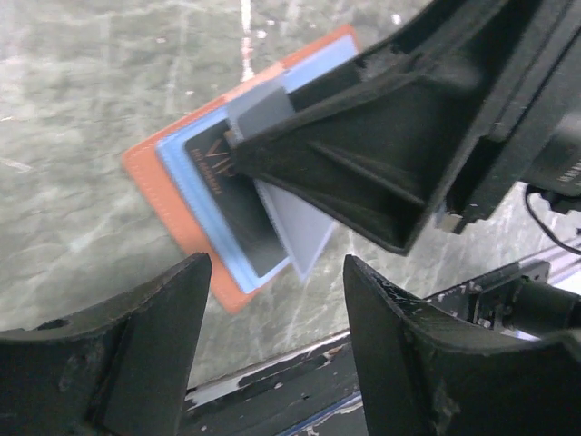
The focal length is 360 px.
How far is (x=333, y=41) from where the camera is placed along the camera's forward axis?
0.704 ft

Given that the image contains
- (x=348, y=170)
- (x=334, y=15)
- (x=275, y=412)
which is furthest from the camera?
(x=275, y=412)

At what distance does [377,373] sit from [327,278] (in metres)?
0.146

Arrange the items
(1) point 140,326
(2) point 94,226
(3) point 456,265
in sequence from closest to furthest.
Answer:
(1) point 140,326
(2) point 94,226
(3) point 456,265

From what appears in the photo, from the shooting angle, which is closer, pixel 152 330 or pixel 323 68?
pixel 152 330

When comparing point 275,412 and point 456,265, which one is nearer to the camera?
point 275,412

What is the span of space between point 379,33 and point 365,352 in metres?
0.208

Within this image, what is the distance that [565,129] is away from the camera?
11.4 centimetres

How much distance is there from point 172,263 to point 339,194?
0.095 meters

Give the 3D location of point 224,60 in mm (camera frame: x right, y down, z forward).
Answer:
(-33, -80, 178)

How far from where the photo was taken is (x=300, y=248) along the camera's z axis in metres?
0.182

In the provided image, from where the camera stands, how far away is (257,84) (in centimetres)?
17.8

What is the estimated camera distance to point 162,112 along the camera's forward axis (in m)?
0.165

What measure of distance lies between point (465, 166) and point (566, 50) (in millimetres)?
45

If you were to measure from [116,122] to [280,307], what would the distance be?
0.143m

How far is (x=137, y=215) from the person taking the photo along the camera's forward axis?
0.550 feet

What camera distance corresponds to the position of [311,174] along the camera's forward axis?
0.464 feet

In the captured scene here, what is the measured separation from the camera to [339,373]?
27.7 centimetres

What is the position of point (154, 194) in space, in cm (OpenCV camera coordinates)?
(-6.5, -1.2, 17.0)

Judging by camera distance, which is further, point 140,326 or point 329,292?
point 329,292

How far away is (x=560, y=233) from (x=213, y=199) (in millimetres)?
553

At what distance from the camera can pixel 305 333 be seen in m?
0.247

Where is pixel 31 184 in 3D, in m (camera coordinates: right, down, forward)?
(-0.104, -0.014, 0.141)
